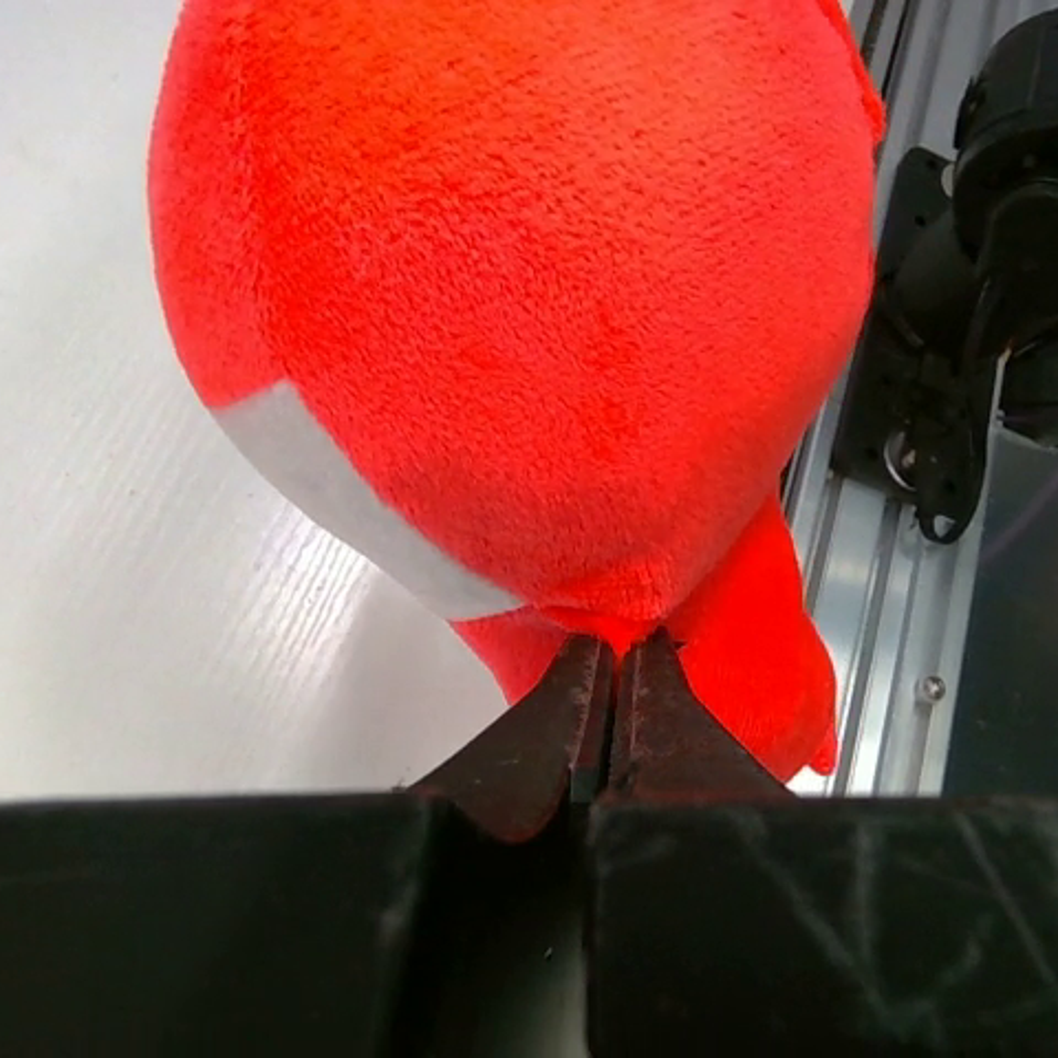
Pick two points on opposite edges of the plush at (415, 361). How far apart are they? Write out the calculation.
True size ≈ 8.9 cm
Endpoints: (175, 344), (830, 391)
Size in the image = √((830 - 175)² + (391 - 344)²) = 657 px
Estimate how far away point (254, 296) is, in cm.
9.7
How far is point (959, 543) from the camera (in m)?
0.389
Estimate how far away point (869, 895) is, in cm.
3.1
